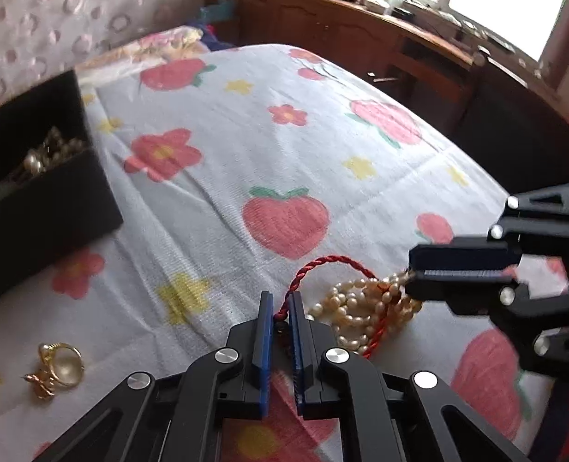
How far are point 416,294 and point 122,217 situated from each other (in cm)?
16.0

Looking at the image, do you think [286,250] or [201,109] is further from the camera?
[201,109]

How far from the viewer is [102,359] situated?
0.099m

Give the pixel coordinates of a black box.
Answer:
(28, 211)

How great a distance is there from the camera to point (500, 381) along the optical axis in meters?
0.116

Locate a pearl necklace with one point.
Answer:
(362, 305)

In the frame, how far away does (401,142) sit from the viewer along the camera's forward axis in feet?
0.762

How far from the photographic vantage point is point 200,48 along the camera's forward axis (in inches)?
35.29

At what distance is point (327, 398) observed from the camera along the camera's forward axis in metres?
0.067

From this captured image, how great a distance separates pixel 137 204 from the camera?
5.92 inches

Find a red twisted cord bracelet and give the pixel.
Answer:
(305,269)

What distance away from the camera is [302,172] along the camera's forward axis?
0.186m

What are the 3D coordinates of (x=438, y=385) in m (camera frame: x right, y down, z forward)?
(0.042, 0.042, 0.061)

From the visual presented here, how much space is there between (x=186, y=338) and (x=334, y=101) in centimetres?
24.2

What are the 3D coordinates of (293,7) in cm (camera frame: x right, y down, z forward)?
(5.1, -118.3, 116.0)

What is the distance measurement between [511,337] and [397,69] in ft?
4.116

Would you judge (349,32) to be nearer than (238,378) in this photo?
No

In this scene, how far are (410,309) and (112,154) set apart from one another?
0.212 m

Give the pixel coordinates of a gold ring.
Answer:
(62, 363)

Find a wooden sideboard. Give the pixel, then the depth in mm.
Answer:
[374, 22], 944 mm

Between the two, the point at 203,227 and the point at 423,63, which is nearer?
the point at 203,227

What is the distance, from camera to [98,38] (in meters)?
1.217
